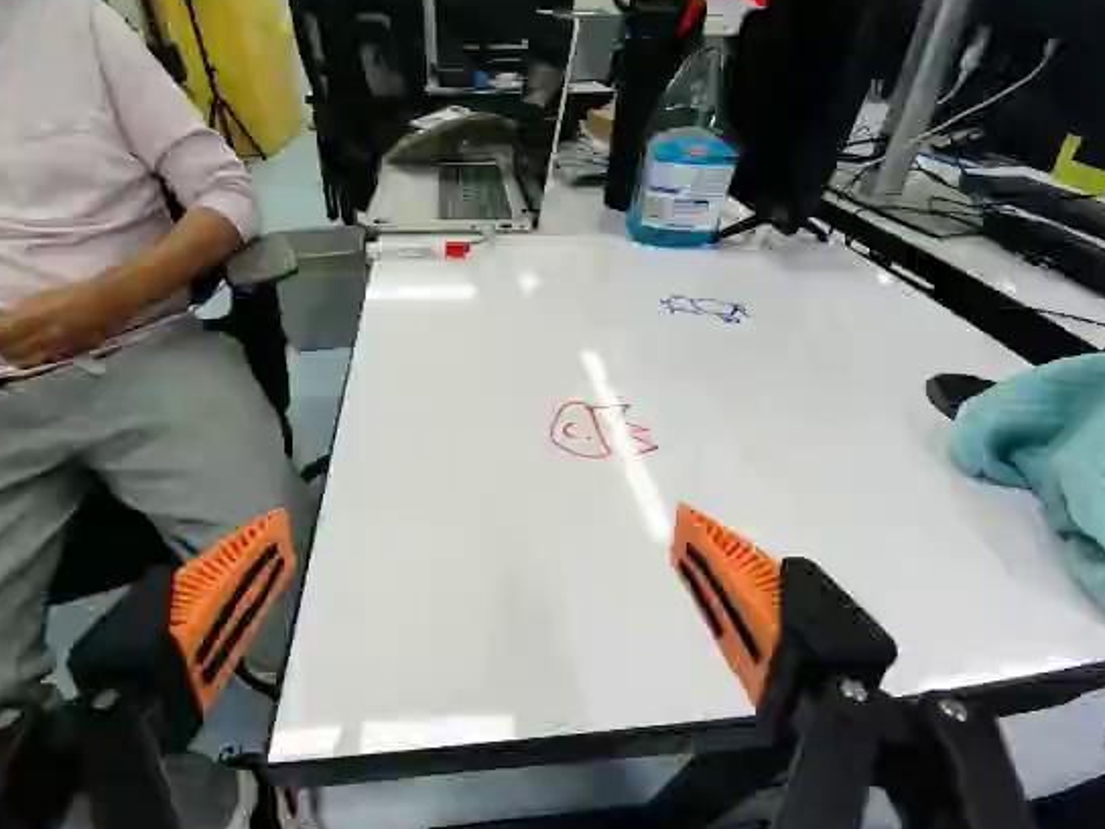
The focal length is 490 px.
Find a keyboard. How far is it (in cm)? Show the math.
Position in the image: (474, 194)
Endpoints: (438, 193), (505, 190)
Apparent size = sqrt((505 - 438)^2 + (193 - 190)^2) = 67 px
True size ≈ 10.0 cm
Depth = focal length * true size / apparent size = 490 * 10.0 / 67 = 73.1 cm
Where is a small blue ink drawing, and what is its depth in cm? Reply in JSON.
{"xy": [732, 313], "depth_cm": 48.0}
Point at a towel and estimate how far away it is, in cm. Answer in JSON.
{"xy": [1038, 431], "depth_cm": 30.2}
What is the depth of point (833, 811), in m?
0.08
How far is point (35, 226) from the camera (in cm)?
53.5
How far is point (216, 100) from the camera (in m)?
3.30
